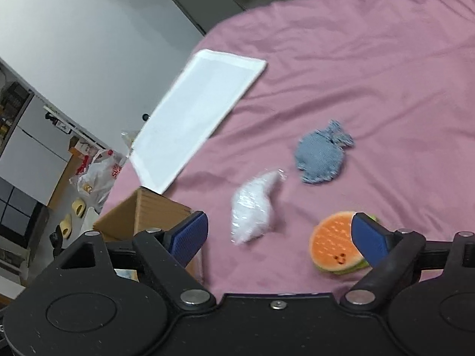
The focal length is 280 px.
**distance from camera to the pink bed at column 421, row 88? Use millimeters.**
approximately 279 millimeters

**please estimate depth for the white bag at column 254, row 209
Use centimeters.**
approximately 28.1 centimeters

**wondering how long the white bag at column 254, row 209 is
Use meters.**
approximately 0.076 meters

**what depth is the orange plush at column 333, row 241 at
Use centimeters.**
approximately 21.8 centimeters

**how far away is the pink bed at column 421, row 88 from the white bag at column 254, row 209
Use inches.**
approximately 8.8 inches

